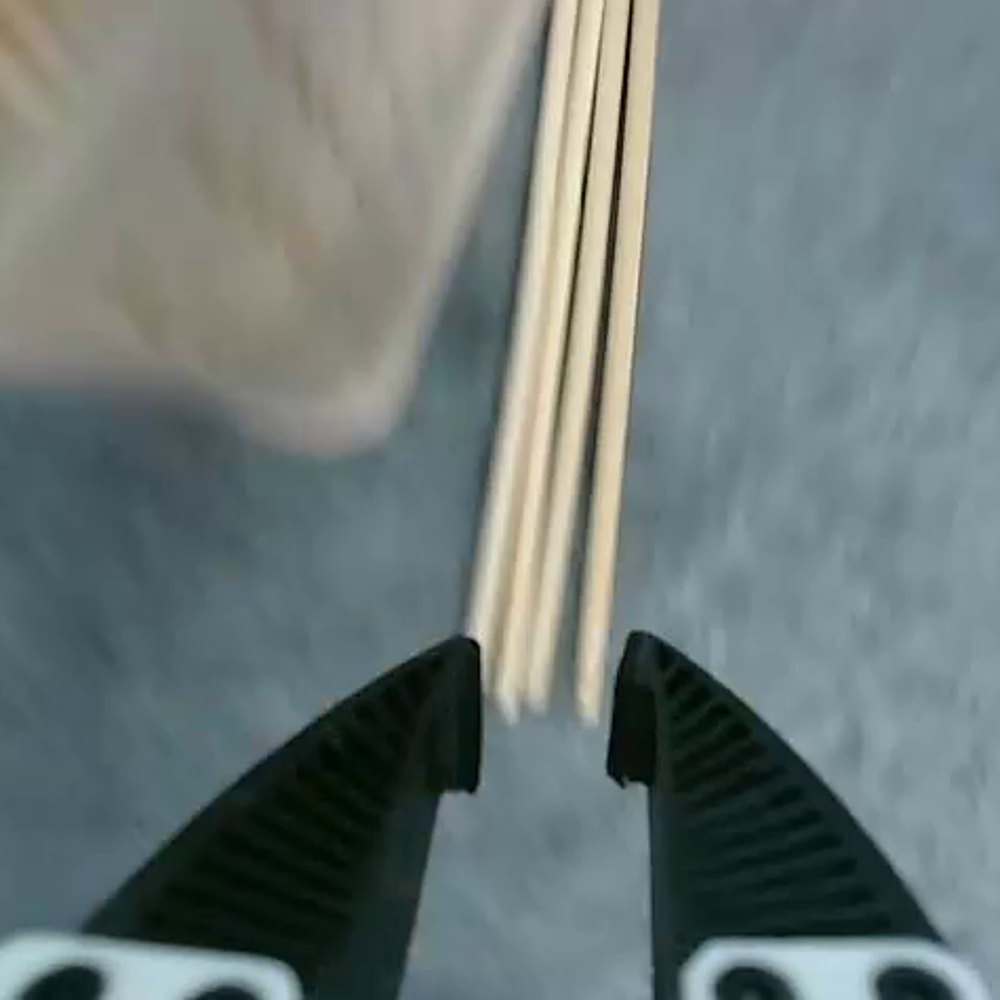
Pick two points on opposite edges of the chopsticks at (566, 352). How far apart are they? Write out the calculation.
Physical size ≈ 2.8 cm
Opposite edges: (510, 348), (634, 359)
Apparent size = √((634 − 510)² + (359 − 348)²) = 124 px
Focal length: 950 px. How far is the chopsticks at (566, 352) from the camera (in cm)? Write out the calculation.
Distance from the camera = focal length × physical size / apparent size = 950 × 2.8 / 124 = 21.5 cm
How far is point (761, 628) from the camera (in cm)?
21.3
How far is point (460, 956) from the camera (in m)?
0.212
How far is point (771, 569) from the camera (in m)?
0.213
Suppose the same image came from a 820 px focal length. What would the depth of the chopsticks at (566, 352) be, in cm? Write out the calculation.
Distance from the camera = focal length × physical size / apparent size = 820 × 2.8 / 124 = 18.5 cm
